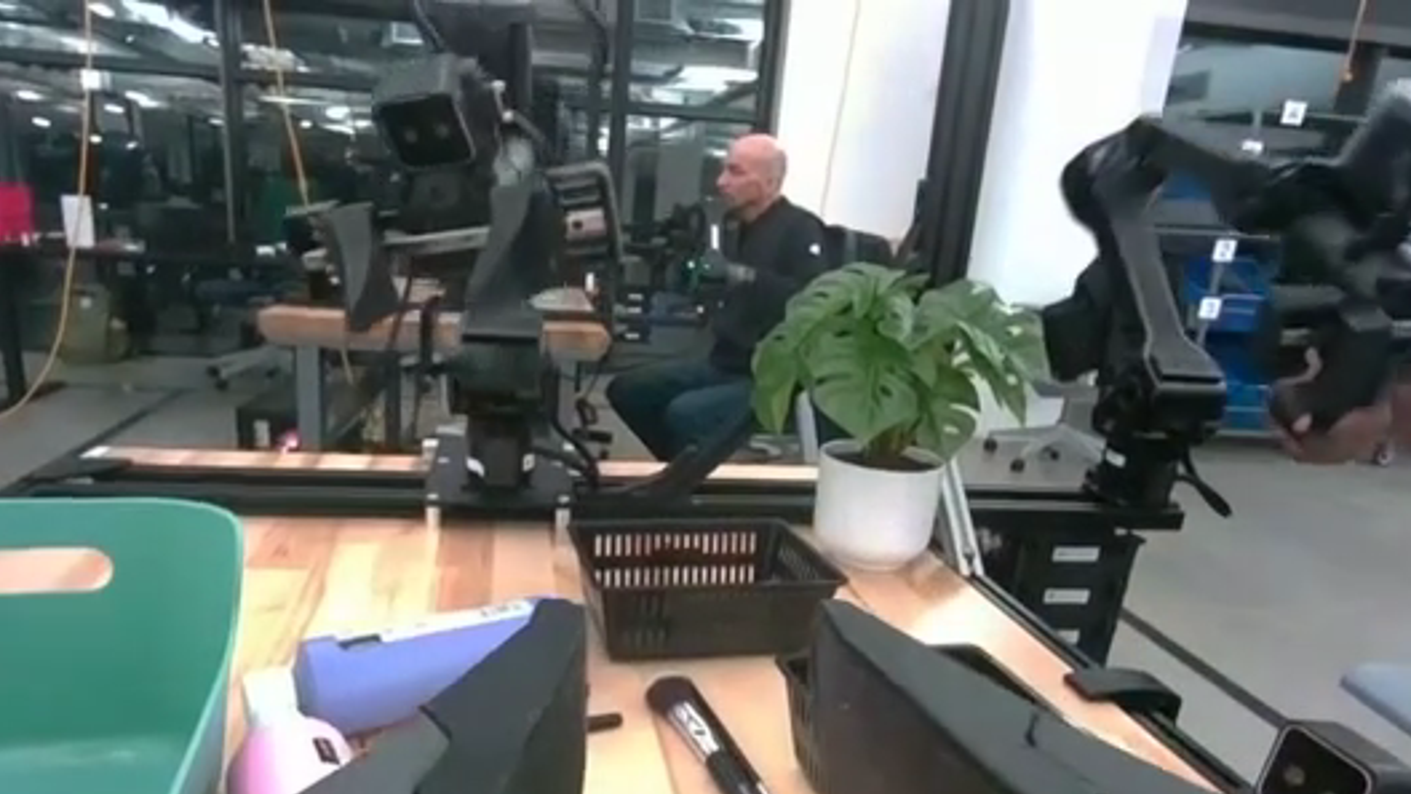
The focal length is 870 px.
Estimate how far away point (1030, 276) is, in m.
4.13
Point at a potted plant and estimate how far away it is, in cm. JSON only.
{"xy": [891, 348], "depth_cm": 58.4}
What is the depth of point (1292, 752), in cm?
38.5
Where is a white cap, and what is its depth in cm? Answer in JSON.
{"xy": [268, 683], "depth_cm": 40.3}
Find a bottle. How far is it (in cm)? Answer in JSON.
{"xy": [292, 752], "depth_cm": 33.0}
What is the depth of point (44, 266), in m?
3.75
